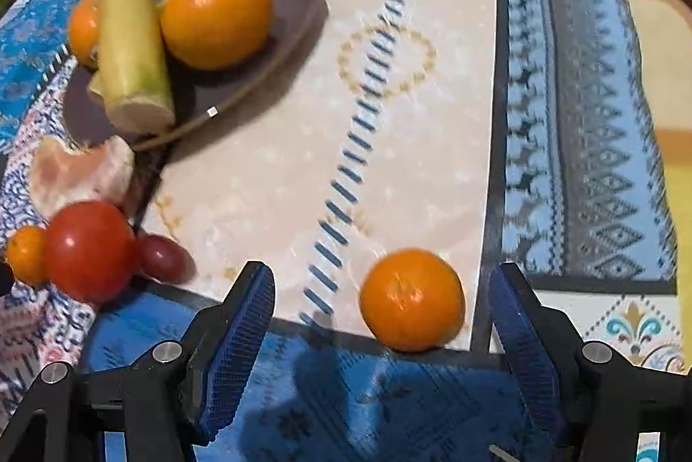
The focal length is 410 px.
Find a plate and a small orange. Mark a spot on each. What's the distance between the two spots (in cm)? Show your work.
Plate: at (204, 94), depth ~ 21.2 cm
Small orange: at (411, 299), depth ~ 13.1 cm
Gap across the image ~ 13.7 cm
Depth gap = 21.2 - 13.1 = 8.1 cm
Distance = sqrt(gap across the image**2 + depth gap**2) = sqrt(13.7**2 + 8.1**2) = 15.9 cm
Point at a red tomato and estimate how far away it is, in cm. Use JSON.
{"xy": [90, 241], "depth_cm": 13.8}
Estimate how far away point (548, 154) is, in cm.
17.8
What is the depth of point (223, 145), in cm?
19.8
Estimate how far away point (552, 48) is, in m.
0.206
